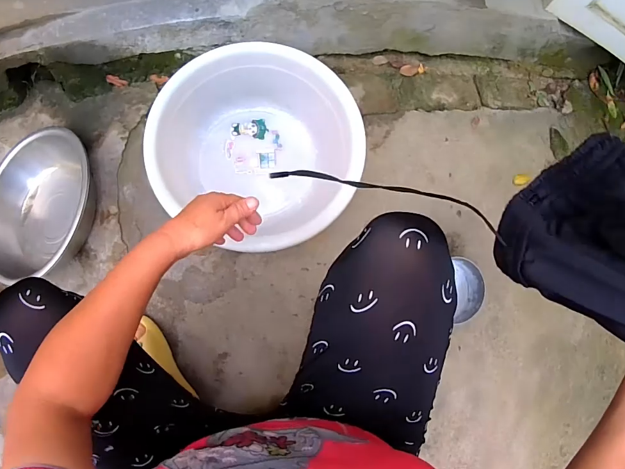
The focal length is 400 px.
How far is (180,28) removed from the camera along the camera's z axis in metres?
0.729

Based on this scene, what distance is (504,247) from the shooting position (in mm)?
377

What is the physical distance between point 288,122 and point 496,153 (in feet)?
1.747

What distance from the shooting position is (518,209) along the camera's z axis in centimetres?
37.5

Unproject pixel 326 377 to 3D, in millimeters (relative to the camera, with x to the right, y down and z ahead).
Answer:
(18, 167, 441)

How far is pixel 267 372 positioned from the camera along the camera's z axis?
802 millimetres

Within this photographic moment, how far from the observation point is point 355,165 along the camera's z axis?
0.702 m

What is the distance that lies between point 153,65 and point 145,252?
65.1 cm

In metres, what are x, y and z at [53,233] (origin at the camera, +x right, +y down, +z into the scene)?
(-0.643, 0.008, 0.839)

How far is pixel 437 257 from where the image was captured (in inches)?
15.25

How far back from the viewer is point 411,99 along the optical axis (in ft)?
3.014

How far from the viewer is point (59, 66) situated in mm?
747

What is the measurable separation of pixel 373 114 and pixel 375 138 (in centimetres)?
6.3

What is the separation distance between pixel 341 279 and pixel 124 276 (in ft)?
0.744

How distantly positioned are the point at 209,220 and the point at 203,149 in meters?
0.433

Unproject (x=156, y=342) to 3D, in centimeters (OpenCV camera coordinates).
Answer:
(-30.1, 21.7, 71.5)

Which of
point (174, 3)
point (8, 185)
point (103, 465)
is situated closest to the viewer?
point (103, 465)

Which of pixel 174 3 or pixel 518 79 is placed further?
pixel 518 79

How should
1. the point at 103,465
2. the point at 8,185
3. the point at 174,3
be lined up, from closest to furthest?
the point at 103,465, the point at 174,3, the point at 8,185

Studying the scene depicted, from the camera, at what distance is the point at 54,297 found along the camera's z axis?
1.227ft

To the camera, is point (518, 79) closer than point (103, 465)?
No

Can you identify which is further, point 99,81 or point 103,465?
point 99,81

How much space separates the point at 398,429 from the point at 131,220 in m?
0.672
